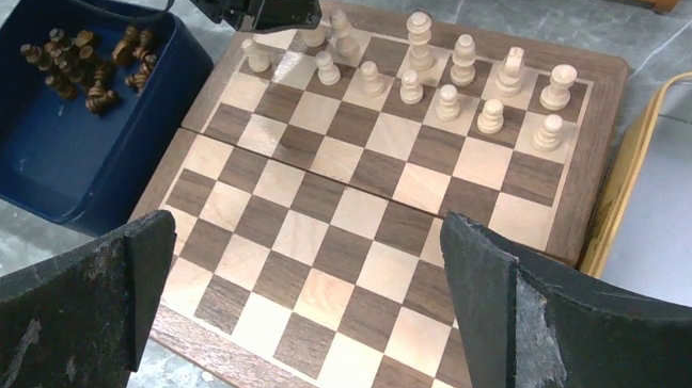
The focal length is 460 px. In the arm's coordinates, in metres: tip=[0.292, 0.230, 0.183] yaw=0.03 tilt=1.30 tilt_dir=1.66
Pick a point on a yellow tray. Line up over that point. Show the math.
Yellow tray: pixel (627, 168)
Where the gripper would land: (370, 294)
Error right in the image ≈ 0.149 m
Error up in the image ≈ 0.059 m
Image right, in the arm's axes = (cos(yaw), sin(yaw)) = (cos(0.03), sin(0.03)) = (1.000, 0.030)
Image up, in the arm's axes = (-sin(yaw), cos(yaw)) = (-0.030, 1.000)
Move = error right × image right + error up × image up = 0.149 × (1.000, 0.030) + 0.059 × (-0.030, 1.000) = (0.147, 0.063) m
New position = tip + move = (0.292, 0.230) + (0.147, 0.063) = (0.439, 0.293) m
Distance to move = √(0.147² + 0.063²) = 0.160 m
Lined up before the move (within 0.02 m)? 0.160 ≥ 0.02, so no
